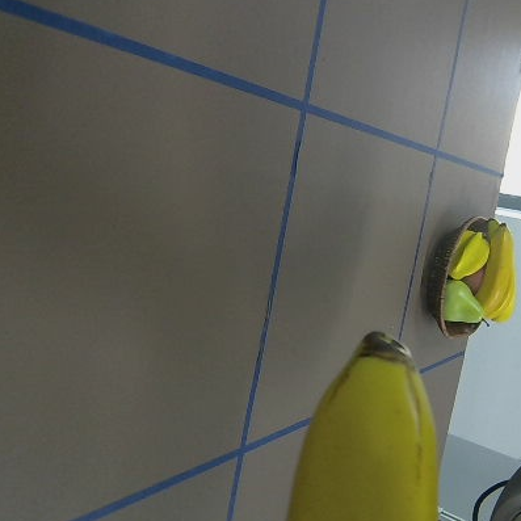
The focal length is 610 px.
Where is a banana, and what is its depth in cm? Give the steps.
Position in the image: (365, 477)
Opposite edges: (305, 440), (435, 440)
Apparent span = 435 - 305 = 130 px
Physical span ≈ 3.3 cm
Distance from the camera = focal length × physical span / apparent span = 610 × 3.3 / 130 = 15.5 cm
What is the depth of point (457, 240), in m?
1.060
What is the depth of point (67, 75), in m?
0.423
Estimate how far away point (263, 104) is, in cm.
60.3
